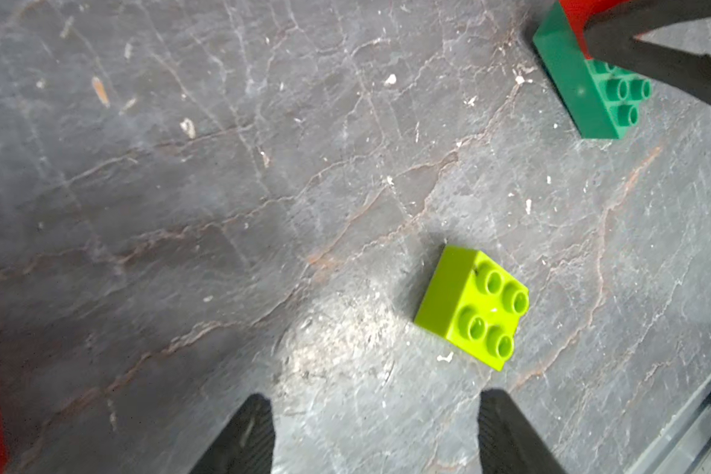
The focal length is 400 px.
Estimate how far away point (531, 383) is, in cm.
18.8
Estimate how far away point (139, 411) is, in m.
0.106
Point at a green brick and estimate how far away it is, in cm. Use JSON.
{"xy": [474, 303], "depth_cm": 14.3}
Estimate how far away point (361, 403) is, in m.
0.141
